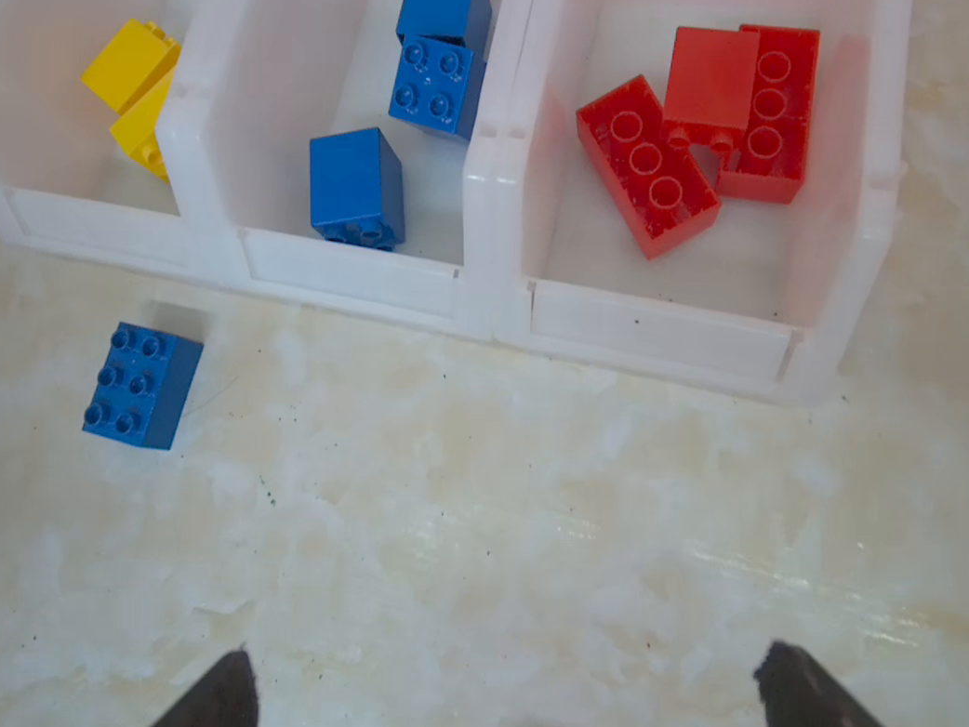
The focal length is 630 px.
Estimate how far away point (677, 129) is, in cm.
24.0
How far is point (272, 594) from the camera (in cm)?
26.5
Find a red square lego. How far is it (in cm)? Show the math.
Pixel: (714, 57)
Endpoints: (702, 144), (718, 30)
Size in pixels = sqrt((718 - 702)**2 + (144 - 30)**2) = 115 px
Actual size ~ 4.2 cm
Distance = focal length * actual size / size in pixels = 630 * 4.2 / 115 = 23.0 cm
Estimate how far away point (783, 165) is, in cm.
24.7
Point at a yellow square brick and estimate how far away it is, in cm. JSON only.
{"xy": [131, 130], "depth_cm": 29.2}
